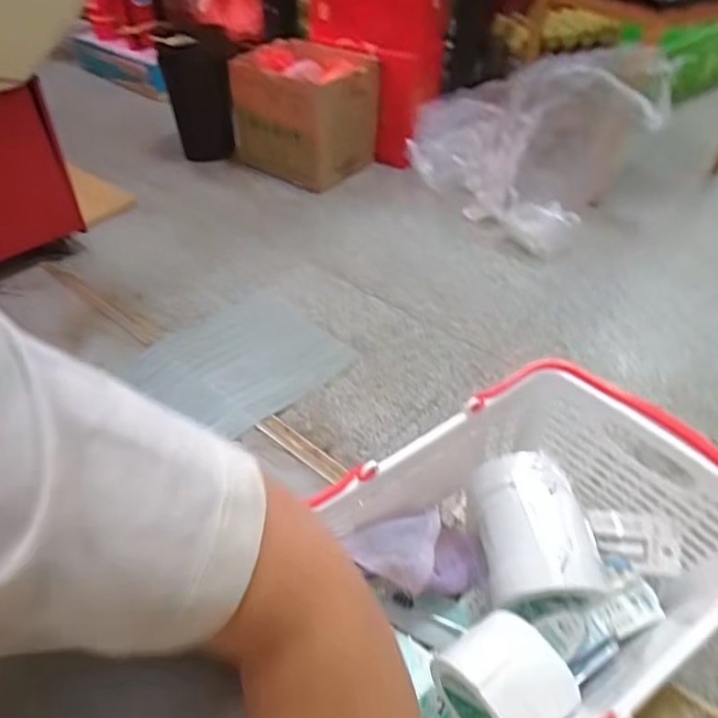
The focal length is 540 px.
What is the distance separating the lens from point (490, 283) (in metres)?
1.235

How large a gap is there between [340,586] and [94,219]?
1484 millimetres

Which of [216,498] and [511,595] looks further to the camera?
[511,595]

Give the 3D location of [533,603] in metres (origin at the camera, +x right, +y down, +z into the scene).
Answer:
(0.196, 0.279, 0.598)

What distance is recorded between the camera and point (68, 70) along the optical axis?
2163mm

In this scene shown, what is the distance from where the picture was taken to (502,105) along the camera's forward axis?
4.496 ft

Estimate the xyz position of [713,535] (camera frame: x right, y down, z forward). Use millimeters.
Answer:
(374, 192, 594)

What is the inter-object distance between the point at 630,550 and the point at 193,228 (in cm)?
123.6

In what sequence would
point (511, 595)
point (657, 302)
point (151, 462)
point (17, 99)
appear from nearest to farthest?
point (151, 462)
point (511, 595)
point (17, 99)
point (657, 302)

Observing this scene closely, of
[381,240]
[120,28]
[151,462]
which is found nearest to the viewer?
[151,462]

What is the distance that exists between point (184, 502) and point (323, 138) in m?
1.496

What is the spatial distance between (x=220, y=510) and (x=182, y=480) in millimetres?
17

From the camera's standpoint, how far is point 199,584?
166mm

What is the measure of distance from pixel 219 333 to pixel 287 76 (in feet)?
2.340

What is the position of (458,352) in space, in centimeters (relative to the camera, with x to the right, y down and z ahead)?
(18.6, -0.3, 109.6)

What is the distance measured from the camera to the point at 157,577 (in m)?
0.156

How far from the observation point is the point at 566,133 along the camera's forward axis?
1.412m

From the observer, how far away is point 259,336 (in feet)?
3.663

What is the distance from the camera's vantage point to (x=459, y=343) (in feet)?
3.655

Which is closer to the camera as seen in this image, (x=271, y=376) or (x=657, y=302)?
(x=271, y=376)

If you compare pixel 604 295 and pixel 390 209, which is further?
pixel 390 209

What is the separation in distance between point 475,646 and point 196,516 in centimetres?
43.2

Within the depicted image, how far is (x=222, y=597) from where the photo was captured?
0.563ft
